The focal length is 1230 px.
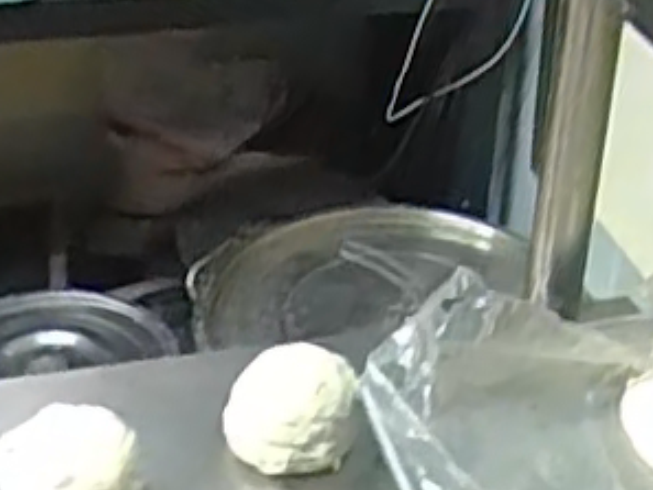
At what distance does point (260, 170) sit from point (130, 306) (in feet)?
1.147

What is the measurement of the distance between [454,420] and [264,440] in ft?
0.357

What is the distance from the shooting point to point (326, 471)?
0.724 metres

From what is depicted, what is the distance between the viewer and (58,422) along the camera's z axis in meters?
0.686

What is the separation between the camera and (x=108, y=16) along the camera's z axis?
4.610 ft

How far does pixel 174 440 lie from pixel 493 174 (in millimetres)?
917

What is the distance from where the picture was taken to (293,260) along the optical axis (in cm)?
159.1

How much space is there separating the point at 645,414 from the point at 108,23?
885 mm

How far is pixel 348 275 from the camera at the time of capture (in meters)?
1.579

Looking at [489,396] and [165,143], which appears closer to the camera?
[489,396]

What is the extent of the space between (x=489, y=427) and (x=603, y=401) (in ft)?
0.340

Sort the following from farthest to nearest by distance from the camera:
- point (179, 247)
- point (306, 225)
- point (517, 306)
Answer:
point (179, 247) → point (306, 225) → point (517, 306)

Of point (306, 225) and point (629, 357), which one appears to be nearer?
point (629, 357)

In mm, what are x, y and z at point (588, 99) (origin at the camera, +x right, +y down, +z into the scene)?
(150, -83, 705)

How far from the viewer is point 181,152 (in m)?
1.985

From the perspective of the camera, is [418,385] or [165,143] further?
[165,143]

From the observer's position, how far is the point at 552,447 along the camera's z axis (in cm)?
74.8

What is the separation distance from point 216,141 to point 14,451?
4.340 ft

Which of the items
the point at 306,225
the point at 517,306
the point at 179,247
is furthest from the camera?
the point at 179,247

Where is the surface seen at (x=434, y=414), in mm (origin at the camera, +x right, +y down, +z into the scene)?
(61, 96, 698)

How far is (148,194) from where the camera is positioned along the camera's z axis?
204.5 cm

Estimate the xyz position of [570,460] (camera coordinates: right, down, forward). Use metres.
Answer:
(0.145, 0.128, 0.736)

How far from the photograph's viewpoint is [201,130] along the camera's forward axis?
2.006 meters
